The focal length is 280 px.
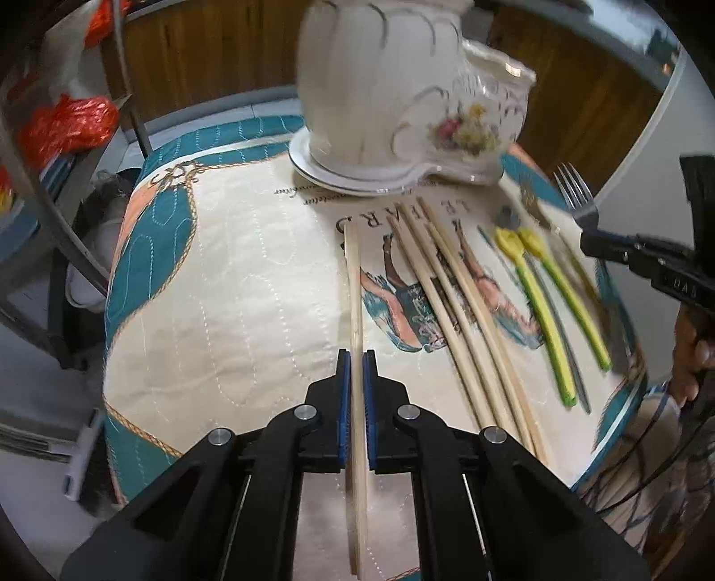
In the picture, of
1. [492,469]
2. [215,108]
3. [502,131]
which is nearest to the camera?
[492,469]

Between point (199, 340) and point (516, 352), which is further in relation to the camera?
point (516, 352)

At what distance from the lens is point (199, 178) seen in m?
0.17

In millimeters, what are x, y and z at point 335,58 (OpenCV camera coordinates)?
(-9, -109, 93)

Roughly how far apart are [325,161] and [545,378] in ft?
0.65

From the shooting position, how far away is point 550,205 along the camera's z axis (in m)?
0.23

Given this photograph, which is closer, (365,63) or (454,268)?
(365,63)

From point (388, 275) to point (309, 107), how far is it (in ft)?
0.36

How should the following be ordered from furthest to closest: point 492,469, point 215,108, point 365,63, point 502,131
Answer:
point 215,108 → point 502,131 → point 365,63 → point 492,469

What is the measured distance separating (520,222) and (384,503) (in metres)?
0.23

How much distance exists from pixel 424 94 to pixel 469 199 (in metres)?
0.12

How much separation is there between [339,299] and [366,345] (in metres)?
0.03

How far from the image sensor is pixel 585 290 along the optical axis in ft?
0.58

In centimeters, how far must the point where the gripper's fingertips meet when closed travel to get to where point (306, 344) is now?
2.5

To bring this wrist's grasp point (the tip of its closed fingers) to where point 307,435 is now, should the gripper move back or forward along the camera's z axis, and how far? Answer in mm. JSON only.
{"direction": "back", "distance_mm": 59}

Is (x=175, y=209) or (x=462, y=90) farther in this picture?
(x=175, y=209)

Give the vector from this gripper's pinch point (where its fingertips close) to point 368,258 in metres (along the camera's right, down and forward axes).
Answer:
(0.008, -0.055, 0.031)

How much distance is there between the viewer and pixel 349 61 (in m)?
0.09

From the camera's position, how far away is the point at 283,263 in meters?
0.15

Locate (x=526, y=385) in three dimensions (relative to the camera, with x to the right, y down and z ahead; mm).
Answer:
(101, 54, 133)

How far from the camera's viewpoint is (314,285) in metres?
0.15

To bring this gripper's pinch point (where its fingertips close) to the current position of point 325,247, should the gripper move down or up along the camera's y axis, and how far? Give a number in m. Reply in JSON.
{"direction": "up", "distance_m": 0.062}

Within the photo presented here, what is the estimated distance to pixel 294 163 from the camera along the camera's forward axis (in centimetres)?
16.6

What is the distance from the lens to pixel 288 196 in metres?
0.18

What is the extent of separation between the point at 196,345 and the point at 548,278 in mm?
241

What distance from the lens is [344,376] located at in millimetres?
102

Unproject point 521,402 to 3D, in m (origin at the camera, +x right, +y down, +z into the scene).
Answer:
(0.094, 0.062, 0.125)
